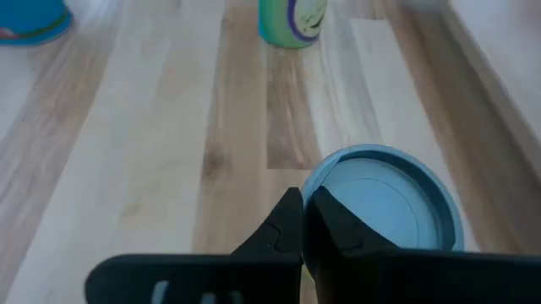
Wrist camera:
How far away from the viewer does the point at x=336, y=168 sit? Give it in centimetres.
11.2 cm

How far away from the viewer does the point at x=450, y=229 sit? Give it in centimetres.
10.5 cm

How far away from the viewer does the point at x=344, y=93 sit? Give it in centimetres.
21.7 cm

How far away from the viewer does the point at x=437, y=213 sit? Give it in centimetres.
11.0 cm

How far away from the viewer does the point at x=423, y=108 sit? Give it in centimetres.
21.4 cm

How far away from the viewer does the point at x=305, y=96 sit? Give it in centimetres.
21.2 cm

